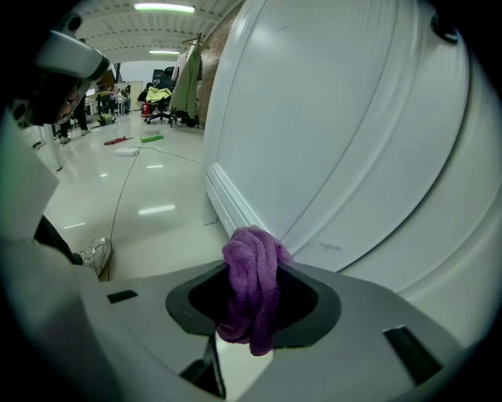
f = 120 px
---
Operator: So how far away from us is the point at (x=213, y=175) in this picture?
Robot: 22.6 cm.
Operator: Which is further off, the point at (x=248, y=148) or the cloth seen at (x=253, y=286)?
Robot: The point at (x=248, y=148).
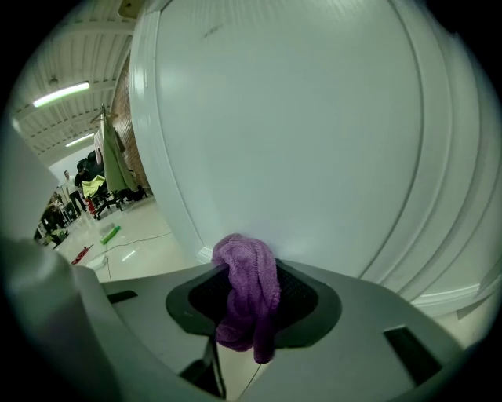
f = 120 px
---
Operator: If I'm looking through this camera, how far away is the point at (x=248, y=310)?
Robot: 7.4 cm.
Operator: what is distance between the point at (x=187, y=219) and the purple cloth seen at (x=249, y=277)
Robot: 10.5 cm.
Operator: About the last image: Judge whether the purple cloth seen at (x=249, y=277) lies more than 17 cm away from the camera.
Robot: Nope.
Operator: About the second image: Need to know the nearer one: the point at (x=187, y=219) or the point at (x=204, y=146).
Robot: The point at (x=204, y=146).
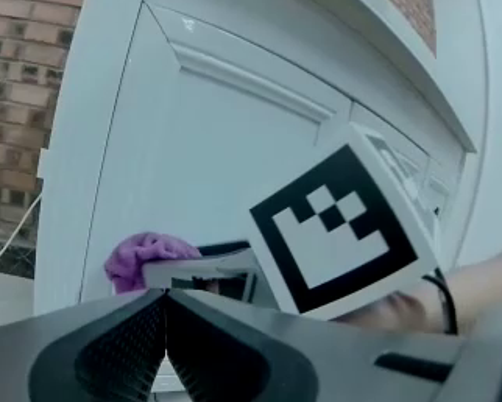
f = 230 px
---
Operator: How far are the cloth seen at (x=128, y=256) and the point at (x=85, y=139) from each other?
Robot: 10.9 cm.
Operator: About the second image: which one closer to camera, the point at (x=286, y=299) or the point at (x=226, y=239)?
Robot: The point at (x=286, y=299).
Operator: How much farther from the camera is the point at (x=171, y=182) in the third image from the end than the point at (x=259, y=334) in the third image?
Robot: 45.0 cm.
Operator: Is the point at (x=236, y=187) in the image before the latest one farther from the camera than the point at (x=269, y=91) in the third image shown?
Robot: Nope.
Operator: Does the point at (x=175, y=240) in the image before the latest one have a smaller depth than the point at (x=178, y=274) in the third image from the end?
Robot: Nope.
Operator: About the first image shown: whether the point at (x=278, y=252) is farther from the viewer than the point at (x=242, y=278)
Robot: Yep.
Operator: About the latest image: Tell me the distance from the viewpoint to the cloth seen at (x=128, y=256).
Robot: 17.6 cm.
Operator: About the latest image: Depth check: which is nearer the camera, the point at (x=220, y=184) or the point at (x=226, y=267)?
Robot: The point at (x=226, y=267).
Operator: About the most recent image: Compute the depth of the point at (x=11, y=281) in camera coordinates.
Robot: 45.2 cm.
